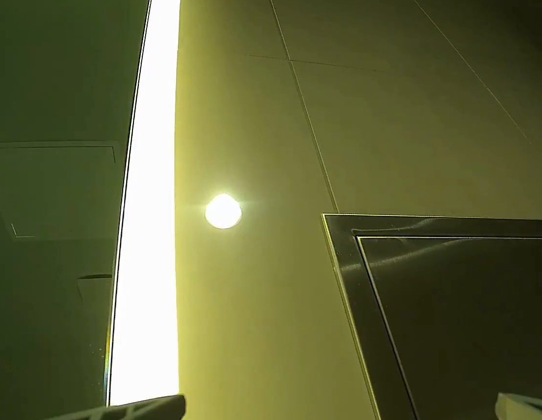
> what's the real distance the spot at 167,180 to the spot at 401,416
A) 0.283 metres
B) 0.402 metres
A
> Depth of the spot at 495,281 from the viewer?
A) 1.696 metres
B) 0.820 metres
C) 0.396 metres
C
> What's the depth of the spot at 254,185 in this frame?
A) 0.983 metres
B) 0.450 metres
B
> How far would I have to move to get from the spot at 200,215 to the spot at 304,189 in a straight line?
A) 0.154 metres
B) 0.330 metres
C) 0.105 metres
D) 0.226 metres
C
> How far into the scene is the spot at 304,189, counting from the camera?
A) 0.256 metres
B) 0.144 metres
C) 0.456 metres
C
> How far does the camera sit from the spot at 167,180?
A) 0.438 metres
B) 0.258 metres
A
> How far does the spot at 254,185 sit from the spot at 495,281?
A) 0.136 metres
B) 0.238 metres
B
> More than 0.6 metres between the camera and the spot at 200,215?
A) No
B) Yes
A
